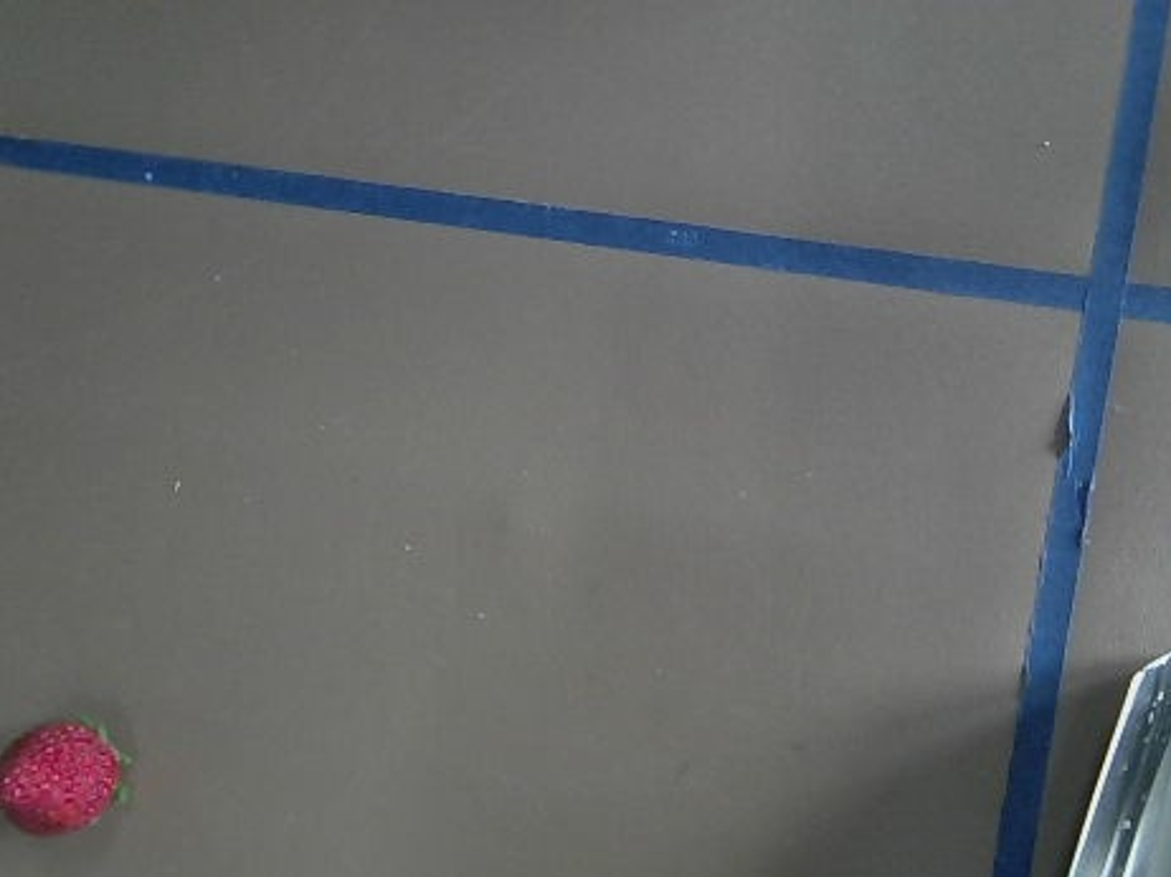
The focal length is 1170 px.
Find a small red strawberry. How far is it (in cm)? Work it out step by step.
Pixel: (57, 784)
Edges: (24, 736), (93, 820)
Size in the image = √((93 - 24)² + (820 - 736)²) = 109 px
Actual size ≈ 3.0 cm
Depth = focal length · actual size / size in the image = 1170 · 3.0 / 109 = 32.2 cm
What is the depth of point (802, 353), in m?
0.331
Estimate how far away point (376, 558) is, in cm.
34.0
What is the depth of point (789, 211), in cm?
33.4
